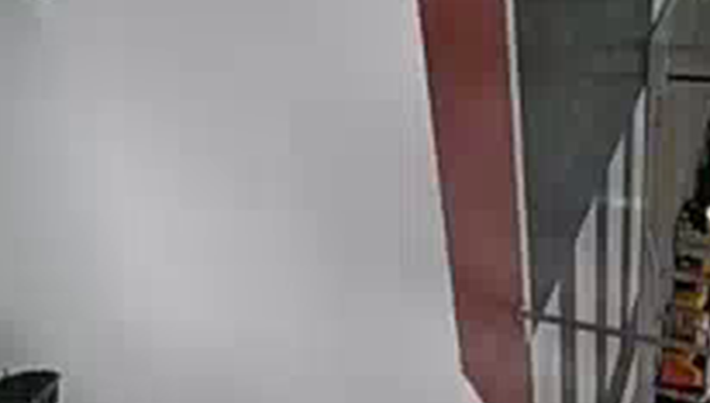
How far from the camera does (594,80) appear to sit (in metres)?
4.523

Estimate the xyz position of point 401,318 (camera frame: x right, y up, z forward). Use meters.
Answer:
(0.031, -0.077, 0.498)

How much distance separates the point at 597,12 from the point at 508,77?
1.610m

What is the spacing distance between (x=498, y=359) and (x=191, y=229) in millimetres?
3396

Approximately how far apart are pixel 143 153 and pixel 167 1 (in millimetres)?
57

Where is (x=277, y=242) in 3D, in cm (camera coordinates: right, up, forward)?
(-3.7, -2.0, 36.0)

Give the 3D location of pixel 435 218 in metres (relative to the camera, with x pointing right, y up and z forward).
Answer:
(0.057, -0.012, 0.525)

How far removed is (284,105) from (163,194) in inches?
3.33

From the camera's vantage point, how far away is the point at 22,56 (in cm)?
22.6

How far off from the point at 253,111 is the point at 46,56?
109 millimetres

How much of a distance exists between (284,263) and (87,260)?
122 millimetres

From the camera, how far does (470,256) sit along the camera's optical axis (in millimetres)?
3079

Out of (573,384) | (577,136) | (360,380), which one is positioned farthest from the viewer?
(573,384)

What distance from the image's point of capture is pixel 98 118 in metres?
0.254

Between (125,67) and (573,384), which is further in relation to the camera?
(573,384)

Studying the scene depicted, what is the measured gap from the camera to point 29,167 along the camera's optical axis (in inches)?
9.21

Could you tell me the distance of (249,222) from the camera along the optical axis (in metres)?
0.338

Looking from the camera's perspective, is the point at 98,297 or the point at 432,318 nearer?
the point at 98,297

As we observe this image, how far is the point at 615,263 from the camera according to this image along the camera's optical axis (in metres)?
5.709

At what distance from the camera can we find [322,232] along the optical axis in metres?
0.395

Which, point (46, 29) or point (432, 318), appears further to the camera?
point (432, 318)

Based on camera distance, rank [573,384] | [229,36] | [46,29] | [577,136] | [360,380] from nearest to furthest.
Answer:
[46,29], [229,36], [360,380], [577,136], [573,384]

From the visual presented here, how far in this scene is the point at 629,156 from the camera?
5.682 m
